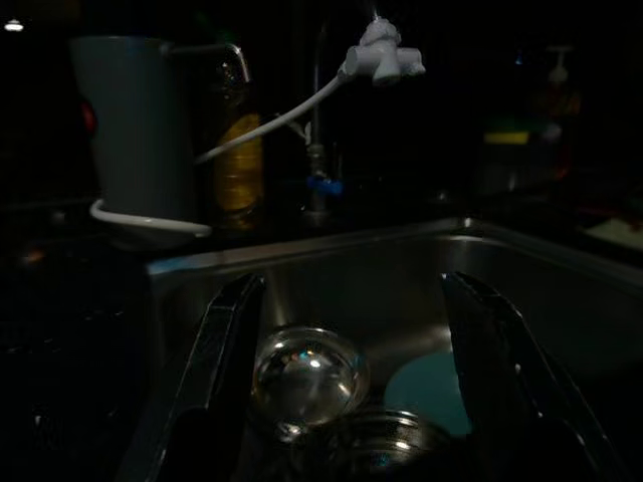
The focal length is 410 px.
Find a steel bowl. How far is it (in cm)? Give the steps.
Position in the image: (311, 379)
Edges: (253, 403), (356, 349)
Apparent size = √((356 − 253)² + (403 − 349)²) = 116 px
Actual size ≈ 14.9 cm
Depth = focal length × actual size / apparent size = 410 × 14.9 / 116 = 52.7 cm
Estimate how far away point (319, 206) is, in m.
0.619
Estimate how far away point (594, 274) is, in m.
0.503
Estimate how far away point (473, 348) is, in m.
0.090
